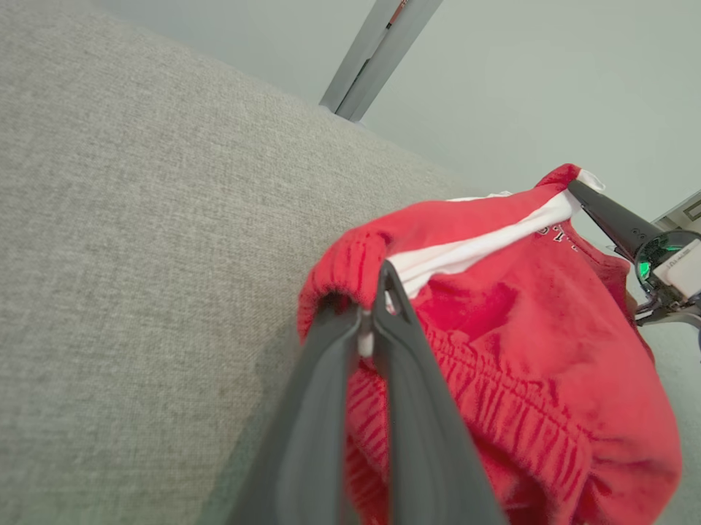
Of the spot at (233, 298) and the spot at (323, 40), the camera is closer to the spot at (233, 298).
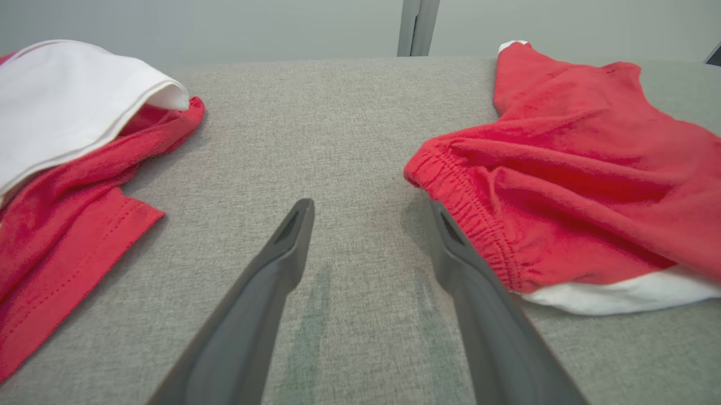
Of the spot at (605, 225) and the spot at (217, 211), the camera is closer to the spot at (605, 225).
